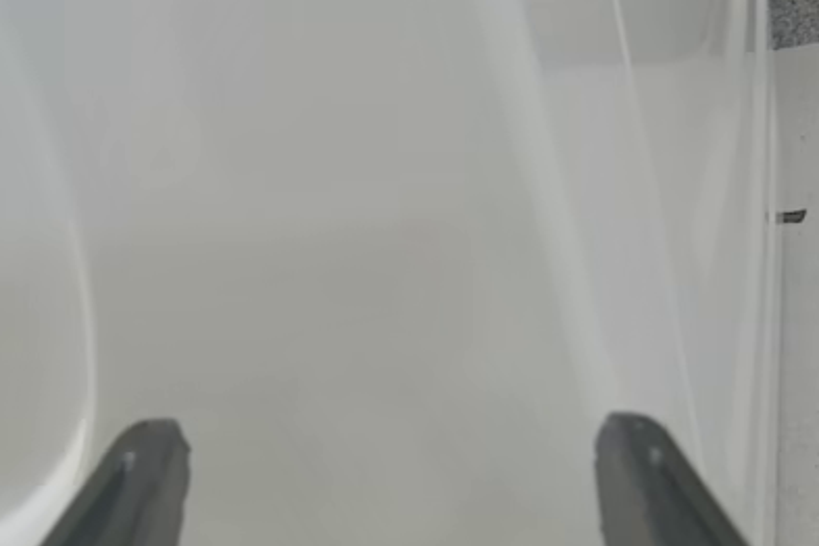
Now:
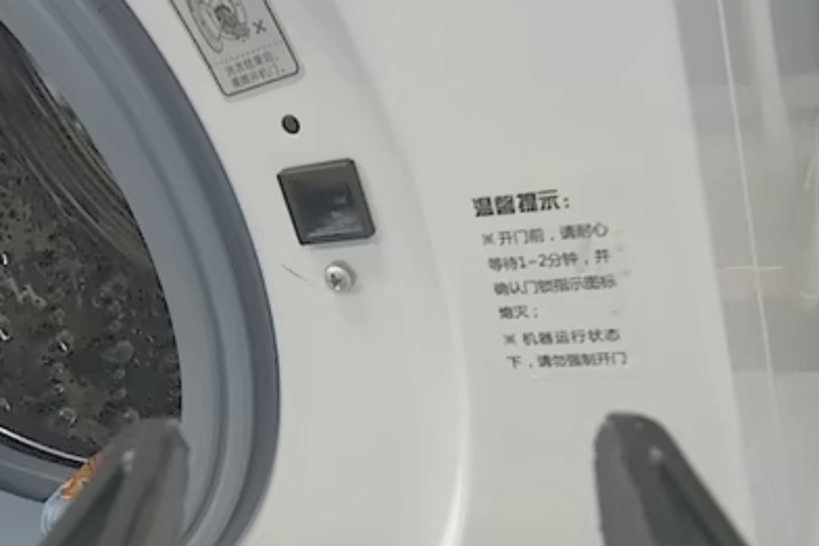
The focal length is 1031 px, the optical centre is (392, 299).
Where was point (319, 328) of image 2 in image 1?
out of view
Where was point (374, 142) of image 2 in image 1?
out of view
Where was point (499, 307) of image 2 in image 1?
out of view
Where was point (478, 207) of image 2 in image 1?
out of view
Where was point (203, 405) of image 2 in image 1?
out of view
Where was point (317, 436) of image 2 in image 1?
out of view
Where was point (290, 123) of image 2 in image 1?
out of view
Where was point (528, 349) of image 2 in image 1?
out of view
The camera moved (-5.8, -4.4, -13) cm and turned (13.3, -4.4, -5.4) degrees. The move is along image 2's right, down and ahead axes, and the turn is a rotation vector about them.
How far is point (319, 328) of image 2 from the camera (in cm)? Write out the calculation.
Same point in image 1: out of view, so can't triangulate
Depth ≈ 30.2 cm
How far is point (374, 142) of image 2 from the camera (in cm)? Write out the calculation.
Same point in image 1: out of view, so can't triangulate
Depth ≈ 26.2 cm
